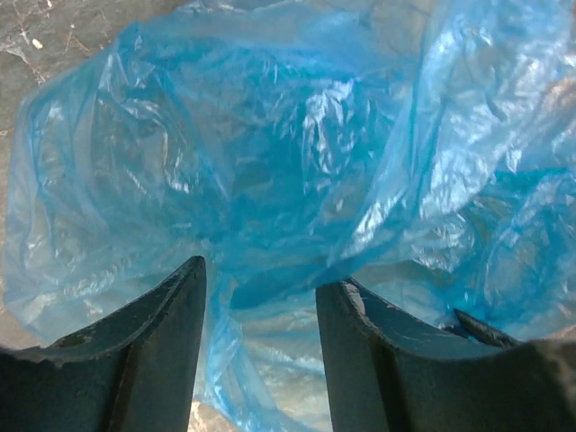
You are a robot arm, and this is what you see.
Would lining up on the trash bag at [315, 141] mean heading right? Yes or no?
yes
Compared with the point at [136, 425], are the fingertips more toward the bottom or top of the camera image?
top
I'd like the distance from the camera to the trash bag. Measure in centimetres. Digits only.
16.8
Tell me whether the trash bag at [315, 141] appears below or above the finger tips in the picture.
above
